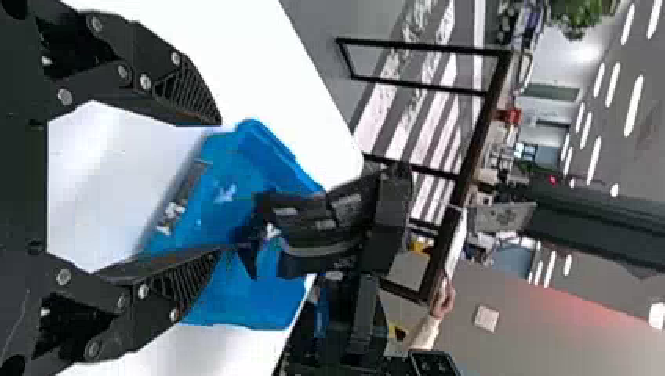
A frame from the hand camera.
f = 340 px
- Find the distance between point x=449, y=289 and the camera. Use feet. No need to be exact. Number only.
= 5
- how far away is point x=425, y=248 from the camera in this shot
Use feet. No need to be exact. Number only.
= 9
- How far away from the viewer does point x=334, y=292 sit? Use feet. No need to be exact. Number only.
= 1
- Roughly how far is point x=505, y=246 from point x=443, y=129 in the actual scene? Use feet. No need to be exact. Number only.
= 13
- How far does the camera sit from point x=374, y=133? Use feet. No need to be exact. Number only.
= 9
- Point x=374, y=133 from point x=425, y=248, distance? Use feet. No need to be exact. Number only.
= 3
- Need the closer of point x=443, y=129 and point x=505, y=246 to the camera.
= point x=443, y=129
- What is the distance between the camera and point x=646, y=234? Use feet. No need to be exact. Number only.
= 5
